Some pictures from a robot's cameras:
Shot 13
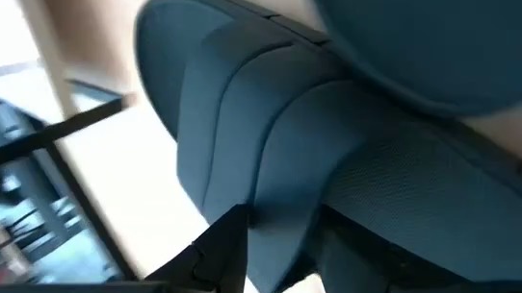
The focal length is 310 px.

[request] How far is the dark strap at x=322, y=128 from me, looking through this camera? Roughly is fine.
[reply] Looks like 92 millimeters.
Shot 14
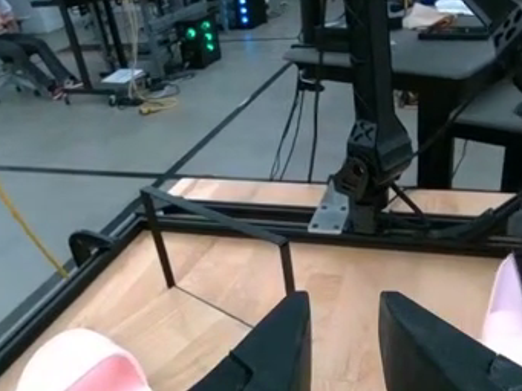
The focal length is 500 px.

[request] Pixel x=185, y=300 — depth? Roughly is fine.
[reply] Close to 580 millimeters.
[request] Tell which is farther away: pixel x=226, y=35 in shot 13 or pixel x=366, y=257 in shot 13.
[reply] Pixel x=226, y=35 in shot 13 lies farther out.
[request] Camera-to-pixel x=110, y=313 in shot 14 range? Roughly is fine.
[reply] Depth: 645 millimeters.
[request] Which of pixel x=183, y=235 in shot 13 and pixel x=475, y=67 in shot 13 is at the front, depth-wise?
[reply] Pixel x=475, y=67 in shot 13, it seems.
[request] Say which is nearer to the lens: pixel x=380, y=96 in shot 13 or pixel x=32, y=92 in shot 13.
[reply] Pixel x=380, y=96 in shot 13 is closer.
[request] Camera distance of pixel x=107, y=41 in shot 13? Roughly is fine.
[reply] About 212 millimeters.
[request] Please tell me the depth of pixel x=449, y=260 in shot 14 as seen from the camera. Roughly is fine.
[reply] 649 millimeters, roughly.
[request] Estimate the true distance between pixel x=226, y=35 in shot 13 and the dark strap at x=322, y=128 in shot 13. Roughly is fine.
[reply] Best guess: 54 millimeters.
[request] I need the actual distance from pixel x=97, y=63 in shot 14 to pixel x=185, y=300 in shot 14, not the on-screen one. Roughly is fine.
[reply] Somewhere around 5061 millimeters.
